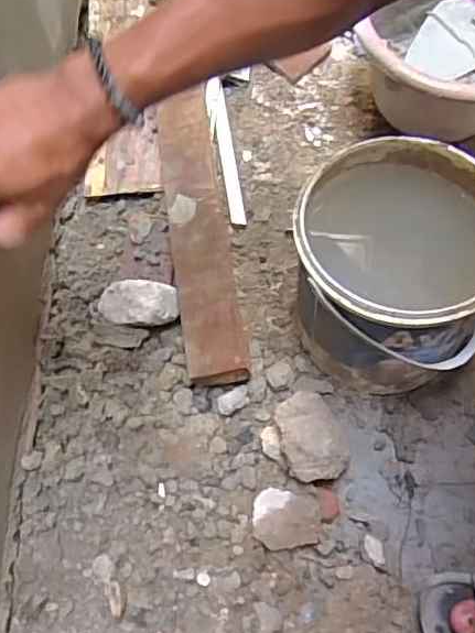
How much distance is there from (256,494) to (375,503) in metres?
0.12

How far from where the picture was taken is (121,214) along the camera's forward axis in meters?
0.74

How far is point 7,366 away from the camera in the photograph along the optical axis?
1.891 feet

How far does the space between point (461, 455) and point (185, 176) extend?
412mm

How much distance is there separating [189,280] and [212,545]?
25.9 cm

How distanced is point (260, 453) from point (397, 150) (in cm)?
31.8

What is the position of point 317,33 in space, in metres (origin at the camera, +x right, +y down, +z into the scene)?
(0.050, -0.175, 0.382)

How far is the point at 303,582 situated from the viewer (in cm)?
57.4

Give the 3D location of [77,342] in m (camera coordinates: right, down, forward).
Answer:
(-0.166, 0.027, 0.650)

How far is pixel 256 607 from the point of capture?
56.1 centimetres

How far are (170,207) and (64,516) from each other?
0.33 m

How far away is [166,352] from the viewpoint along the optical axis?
659 millimetres

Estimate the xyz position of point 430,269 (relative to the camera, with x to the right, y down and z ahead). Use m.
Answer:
(0.193, -0.047, 0.619)

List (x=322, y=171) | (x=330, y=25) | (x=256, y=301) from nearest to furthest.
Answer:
(x=330, y=25) < (x=322, y=171) < (x=256, y=301)

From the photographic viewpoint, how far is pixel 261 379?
0.65 meters

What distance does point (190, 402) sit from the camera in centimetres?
63.5

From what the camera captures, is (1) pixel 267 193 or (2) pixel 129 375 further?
(1) pixel 267 193

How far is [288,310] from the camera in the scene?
2.262 feet

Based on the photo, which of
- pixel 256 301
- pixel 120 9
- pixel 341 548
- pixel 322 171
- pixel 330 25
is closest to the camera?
pixel 330 25

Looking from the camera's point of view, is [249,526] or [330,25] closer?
[330,25]

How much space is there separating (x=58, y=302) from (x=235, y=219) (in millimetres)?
229

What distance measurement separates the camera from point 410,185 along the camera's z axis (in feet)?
1.87

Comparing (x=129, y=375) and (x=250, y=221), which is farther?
(x=250, y=221)
